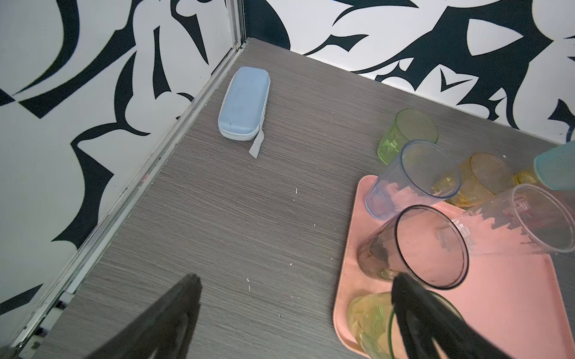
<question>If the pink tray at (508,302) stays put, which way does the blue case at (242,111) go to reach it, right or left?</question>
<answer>right</answer>
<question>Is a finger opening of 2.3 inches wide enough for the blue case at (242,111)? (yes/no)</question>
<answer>no</answer>
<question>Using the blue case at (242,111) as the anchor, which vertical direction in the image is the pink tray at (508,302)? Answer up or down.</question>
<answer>down</answer>
